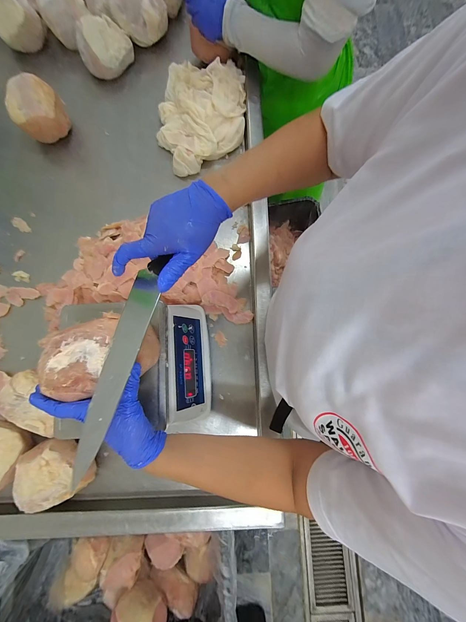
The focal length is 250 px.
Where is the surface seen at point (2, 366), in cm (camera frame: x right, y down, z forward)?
(-49.8, 12.1, 52.4)

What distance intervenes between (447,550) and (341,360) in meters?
0.136

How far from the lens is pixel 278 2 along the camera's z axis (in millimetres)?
563

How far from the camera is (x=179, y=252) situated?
0.961ft

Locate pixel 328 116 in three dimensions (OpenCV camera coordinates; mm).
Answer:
(113, -231, 297)

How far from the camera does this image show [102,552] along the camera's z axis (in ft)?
1.996

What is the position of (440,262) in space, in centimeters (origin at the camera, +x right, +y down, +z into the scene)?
(13.0, -3.0, 15.6)

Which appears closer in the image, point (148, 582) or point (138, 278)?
point (138, 278)

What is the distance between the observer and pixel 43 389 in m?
0.303

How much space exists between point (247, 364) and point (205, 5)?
82.8 cm

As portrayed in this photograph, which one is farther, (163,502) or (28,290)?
(28,290)

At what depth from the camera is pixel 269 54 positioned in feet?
1.860

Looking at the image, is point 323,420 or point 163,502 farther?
point 163,502

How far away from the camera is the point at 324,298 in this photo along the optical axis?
240 millimetres

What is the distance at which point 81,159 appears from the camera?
64.6 cm

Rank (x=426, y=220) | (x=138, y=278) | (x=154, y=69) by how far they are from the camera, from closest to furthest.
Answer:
(x=426, y=220) → (x=138, y=278) → (x=154, y=69)

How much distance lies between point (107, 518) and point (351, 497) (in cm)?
44.0

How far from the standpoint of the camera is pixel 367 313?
199 mm

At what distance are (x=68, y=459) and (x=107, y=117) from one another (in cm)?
81.8

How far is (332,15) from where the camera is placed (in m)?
0.456

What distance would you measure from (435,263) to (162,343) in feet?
1.156

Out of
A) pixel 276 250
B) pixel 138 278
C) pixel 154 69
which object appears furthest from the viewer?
pixel 276 250

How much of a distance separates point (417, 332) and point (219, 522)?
48.8 centimetres
